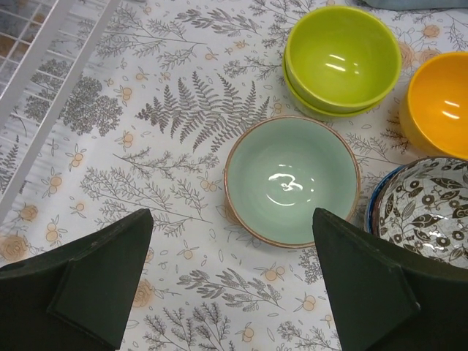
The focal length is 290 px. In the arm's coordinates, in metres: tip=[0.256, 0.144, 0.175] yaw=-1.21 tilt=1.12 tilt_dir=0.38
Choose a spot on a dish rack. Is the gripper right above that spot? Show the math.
Dish rack: at (42, 32)
Going straight down, the gripper lands at: (238, 233)
Gap right in the image ≈ -0.164 m
Gap up in the image ≈ 0.159 m
Image right, in the arm's axes = (cos(yaw), sin(yaw)) = (cos(-1.21), sin(-1.21)) = (0.353, -0.936)
Image up, in the arm's axes = (-sin(yaw), cos(yaw)) = (0.936, 0.353)
Move = gap right × image right + gap up × image up = -0.164 × (0.353, -0.936) + 0.159 × (0.936, 0.353) = (0.091, 0.210) m
Goal = tip + move = (0.256, 0.144) + (0.091, 0.210) = (0.347, 0.354) m
Distance to move = √(0.091² + 0.210²) = 0.229 m
Lined up (within 0.02 m)? 0.229 ≥ 0.02, so no
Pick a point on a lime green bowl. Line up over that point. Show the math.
Lime green bowl: at (344, 58)
Going straight down, the gripper lands at: (238, 233)
Gap right in the image ≈ 0.114 m
Gap up in the image ≈ 0.184 m
Image right, in the arm's axes = (cos(yaw), sin(yaw)) = (cos(-1.21), sin(-1.21)) = (0.353, -0.936)
Image up, in the arm's axes = (-sin(yaw), cos(yaw)) = (0.936, 0.353)
Move = gap right × image right + gap up × image up = 0.114 × (0.353, -0.936) + 0.184 × (0.936, 0.353) = (0.212, -0.042) m
Goal = tip + move = (0.256, 0.144) + (0.212, -0.042) = (0.468, 0.102) m
Distance to move = √(0.212² + (-0.042)²) = 0.216 m
Lined up before moving (within 0.02 m)? 0.216 ≥ 0.02, so no
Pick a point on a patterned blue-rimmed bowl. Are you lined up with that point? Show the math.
Patterned blue-rimmed bowl: at (368, 219)
Going straight down, the gripper lands at: (238, 233)
Gap right in the image ≈ 0.115 m
Gap up in the image ≈ 0.009 m
Image right, in the arm's axes = (cos(yaw), sin(yaw)) = (cos(-1.21), sin(-1.21)) = (0.353, -0.936)
Image up, in the arm's axes = (-sin(yaw), cos(yaw)) = (0.936, 0.353)
Move = gap right × image right + gap up × image up = 0.115 × (0.353, -0.936) + 0.009 × (0.936, 0.353) = (0.049, -0.104) m
Goal = tip + move = (0.256, 0.144) + (0.049, -0.104) = (0.305, 0.040) m
Distance to move = √(0.049² + (-0.104)²) = 0.115 m
Lined up (within 0.02 m)? 0.115 ≥ 0.02, so no
